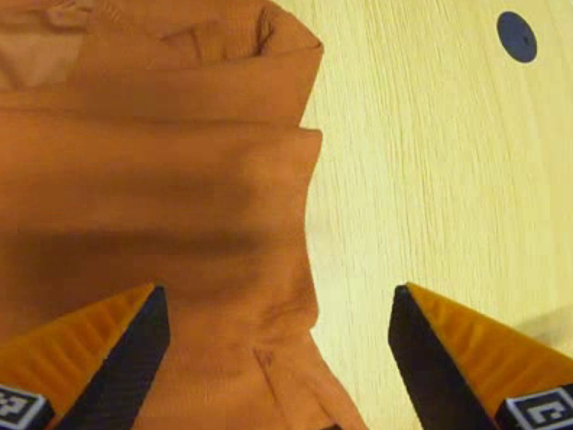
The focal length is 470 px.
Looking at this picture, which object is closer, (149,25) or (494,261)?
(149,25)

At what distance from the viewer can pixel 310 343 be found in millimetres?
278

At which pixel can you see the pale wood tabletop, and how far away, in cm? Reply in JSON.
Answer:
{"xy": [439, 135], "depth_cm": 31.9}

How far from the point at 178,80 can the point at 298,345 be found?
0.190 meters

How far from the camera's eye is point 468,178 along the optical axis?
331 millimetres

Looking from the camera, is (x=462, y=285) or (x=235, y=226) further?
(x=462, y=285)

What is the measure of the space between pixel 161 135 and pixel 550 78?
0.356 m

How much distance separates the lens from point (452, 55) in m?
0.321

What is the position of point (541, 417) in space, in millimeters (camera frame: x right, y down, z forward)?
(49, 49, 74)

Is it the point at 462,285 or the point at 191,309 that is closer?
the point at 191,309

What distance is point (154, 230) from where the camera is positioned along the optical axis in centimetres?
23.2

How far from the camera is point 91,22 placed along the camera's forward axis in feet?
0.728

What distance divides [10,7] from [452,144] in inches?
12.38

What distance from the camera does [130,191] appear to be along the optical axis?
0.226m

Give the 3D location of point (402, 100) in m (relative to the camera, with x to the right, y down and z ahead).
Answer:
(0.082, -0.088, 0.306)

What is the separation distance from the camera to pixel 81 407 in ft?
0.293

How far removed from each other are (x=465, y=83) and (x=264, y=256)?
0.715ft

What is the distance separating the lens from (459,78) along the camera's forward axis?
0.324 meters
